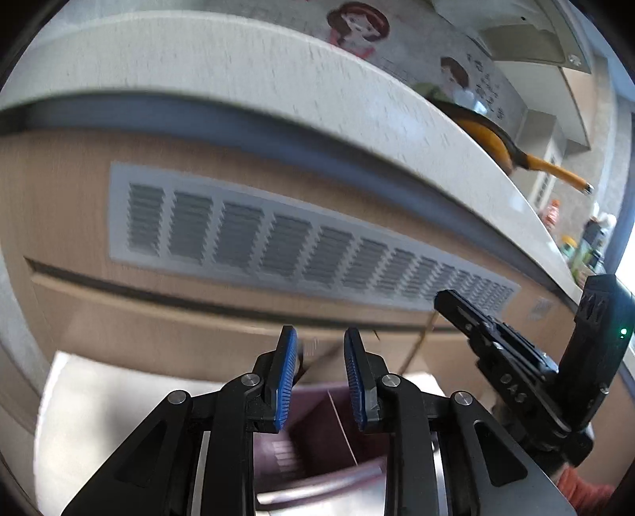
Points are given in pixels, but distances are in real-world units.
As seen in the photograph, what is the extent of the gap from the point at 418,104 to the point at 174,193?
0.572 feet

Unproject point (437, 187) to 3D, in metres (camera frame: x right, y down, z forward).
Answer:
(0.092, -0.062, 0.165)

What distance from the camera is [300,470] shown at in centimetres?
19.5

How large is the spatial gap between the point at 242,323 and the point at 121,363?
17.7cm

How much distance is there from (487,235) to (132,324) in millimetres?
410

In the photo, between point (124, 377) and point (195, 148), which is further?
point (124, 377)

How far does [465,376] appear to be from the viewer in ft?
1.666

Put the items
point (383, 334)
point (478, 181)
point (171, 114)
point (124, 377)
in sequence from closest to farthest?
1. point (171, 114)
2. point (478, 181)
3. point (124, 377)
4. point (383, 334)

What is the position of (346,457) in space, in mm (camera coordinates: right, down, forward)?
(23, 154, 154)

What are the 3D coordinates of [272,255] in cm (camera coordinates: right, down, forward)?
(-3.6, -1.0, 18.8)

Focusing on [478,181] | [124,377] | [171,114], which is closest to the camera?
[171,114]

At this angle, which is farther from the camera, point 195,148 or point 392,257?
point 392,257

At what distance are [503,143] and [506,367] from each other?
1.628 feet

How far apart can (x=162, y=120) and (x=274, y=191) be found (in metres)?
0.096

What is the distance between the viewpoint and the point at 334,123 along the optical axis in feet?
0.403

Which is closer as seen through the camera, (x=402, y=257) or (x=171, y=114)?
(x=171, y=114)

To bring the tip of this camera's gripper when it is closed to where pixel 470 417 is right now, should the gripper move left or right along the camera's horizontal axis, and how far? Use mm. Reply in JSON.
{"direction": "right", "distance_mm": 45}

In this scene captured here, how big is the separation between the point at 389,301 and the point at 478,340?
128 mm

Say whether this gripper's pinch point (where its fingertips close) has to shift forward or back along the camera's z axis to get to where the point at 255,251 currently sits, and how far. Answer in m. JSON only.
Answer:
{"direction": "forward", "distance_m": 0.051}

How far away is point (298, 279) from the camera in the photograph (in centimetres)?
20.6

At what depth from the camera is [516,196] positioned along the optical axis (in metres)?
0.188

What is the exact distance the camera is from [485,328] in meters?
0.130

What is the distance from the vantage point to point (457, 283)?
0.895 feet

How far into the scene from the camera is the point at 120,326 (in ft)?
0.607

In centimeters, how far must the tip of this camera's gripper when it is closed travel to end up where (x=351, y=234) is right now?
9.4

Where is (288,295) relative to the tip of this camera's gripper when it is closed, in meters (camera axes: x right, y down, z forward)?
(-0.026, -0.010, 0.083)

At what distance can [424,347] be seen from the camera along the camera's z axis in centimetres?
34.0
